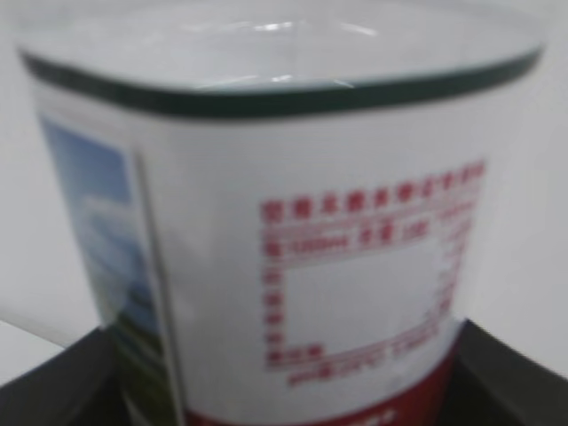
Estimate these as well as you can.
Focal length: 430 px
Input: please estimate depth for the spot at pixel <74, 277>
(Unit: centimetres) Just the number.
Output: 43.8
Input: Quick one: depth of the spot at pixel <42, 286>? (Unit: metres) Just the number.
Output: 0.451
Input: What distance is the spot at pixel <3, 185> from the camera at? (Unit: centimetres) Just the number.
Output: 40.8
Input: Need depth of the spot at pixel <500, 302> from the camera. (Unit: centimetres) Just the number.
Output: 33.3
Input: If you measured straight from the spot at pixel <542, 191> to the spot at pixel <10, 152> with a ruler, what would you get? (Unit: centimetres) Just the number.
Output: 43.2
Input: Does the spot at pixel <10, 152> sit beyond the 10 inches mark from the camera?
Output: Yes
